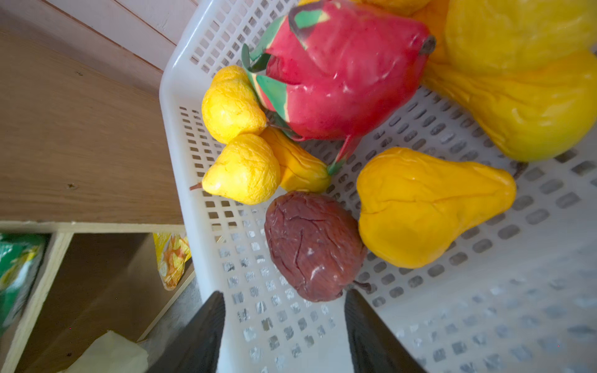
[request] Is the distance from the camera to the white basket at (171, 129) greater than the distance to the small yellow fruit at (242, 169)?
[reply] yep
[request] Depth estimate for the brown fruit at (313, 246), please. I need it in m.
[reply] 0.128m
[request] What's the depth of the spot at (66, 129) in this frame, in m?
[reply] 0.199m
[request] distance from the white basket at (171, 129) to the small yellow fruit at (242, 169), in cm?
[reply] 10.8cm
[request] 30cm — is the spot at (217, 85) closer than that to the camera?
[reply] yep
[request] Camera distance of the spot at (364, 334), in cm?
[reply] 7.4cm
